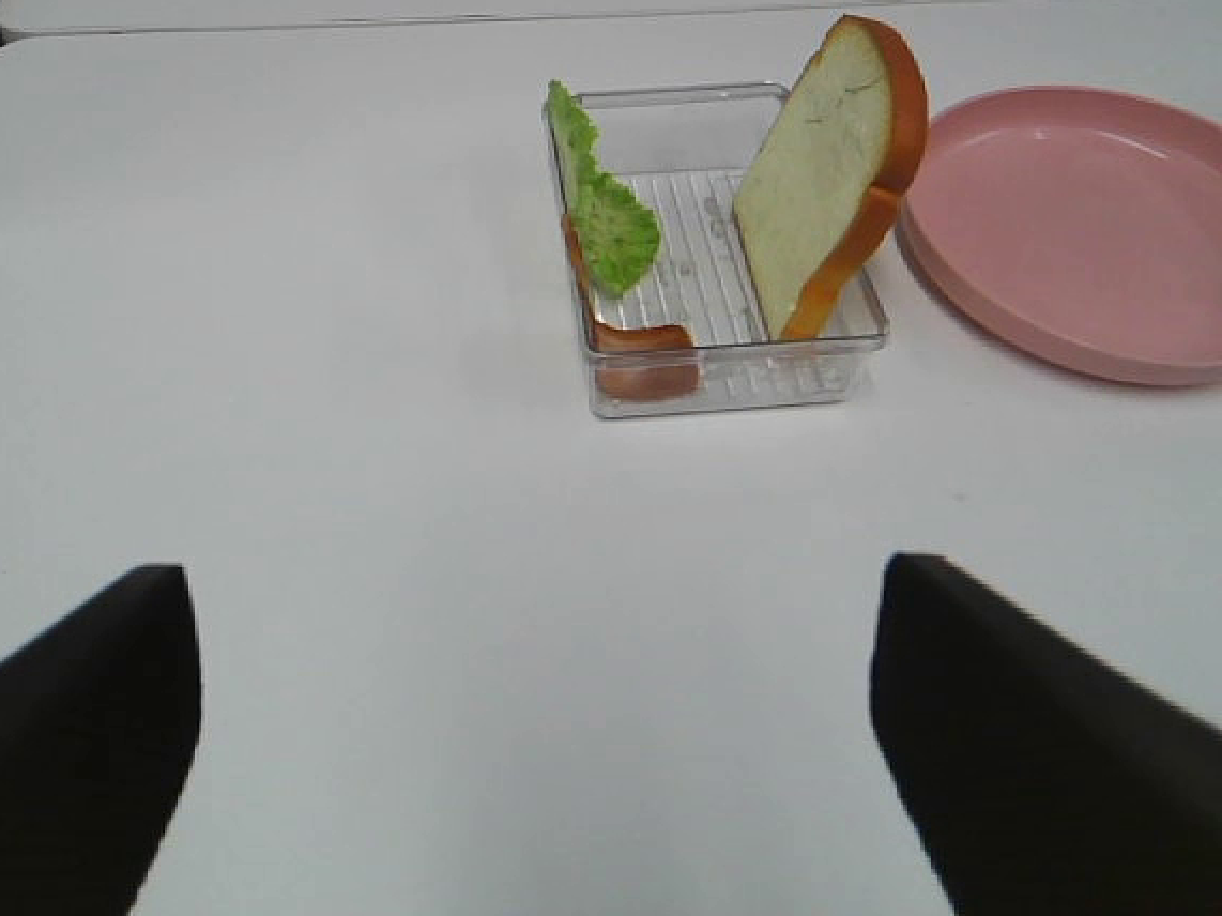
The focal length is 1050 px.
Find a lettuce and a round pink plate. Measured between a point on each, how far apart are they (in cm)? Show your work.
Lettuce: pixel (615, 230), depth ≈ 53.7 cm
Round pink plate: pixel (1062, 208), depth ≈ 57.4 cm
Gap in the image plane ≈ 24.4 cm
Depth gap = 57.4 - 53.7 = 3.7 cm
Straight-line distance = √(gap in the image plane² + depth gap²) = √(24.4² + 3.7²) = 24.7 cm
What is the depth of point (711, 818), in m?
0.369
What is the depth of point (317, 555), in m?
0.435
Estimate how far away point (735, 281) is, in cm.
54.4
